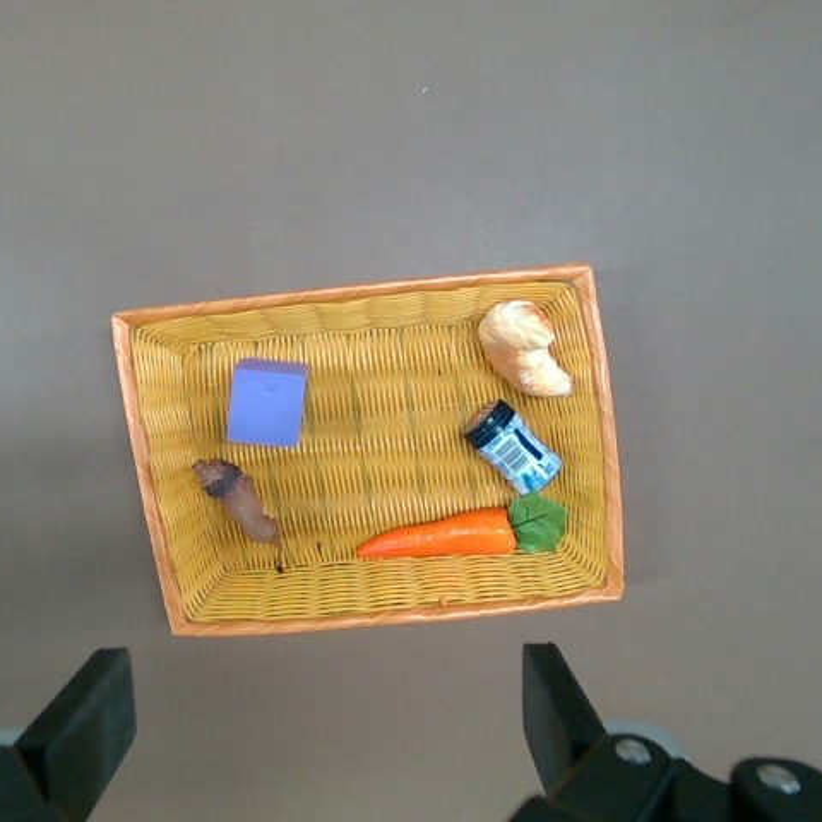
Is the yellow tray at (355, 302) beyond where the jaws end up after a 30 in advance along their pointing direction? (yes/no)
No
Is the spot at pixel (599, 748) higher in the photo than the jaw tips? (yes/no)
No
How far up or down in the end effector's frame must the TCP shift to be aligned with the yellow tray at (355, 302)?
4.2 in up
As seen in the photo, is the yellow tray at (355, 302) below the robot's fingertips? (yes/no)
No
